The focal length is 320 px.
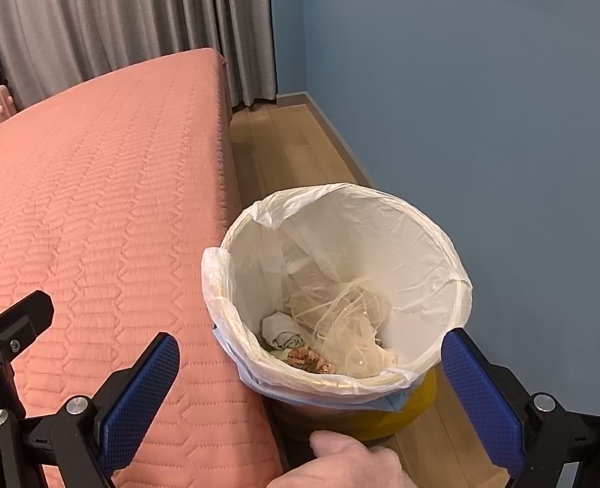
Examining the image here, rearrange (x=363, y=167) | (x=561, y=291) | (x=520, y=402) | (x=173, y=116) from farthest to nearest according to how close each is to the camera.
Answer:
(x=363, y=167), (x=173, y=116), (x=561, y=291), (x=520, y=402)

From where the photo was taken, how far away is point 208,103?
65.4cm

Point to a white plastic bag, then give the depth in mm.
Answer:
(362, 230), 411 mm

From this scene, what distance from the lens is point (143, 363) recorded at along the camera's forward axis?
0.08m

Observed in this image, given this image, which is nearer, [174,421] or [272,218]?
[174,421]

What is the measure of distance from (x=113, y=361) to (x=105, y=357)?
1.0 centimetres

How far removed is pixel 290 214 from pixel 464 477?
0.69 metres

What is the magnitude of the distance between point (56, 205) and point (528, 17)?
0.81m

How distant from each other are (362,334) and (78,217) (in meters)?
0.44

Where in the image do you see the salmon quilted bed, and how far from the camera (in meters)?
(73,219), 0.402 meters

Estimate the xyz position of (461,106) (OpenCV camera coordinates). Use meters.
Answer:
(0.323, -0.279, 0.559)

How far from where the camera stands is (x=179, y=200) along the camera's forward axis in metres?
0.41

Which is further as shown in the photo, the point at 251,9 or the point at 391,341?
the point at 251,9

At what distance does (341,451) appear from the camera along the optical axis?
244 millimetres

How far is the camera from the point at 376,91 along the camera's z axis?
907 mm

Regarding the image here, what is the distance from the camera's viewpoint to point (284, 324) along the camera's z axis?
441 millimetres

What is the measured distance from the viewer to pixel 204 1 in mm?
1228

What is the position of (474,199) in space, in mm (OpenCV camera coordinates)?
(359, -92, 604)

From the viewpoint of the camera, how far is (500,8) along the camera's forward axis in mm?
356
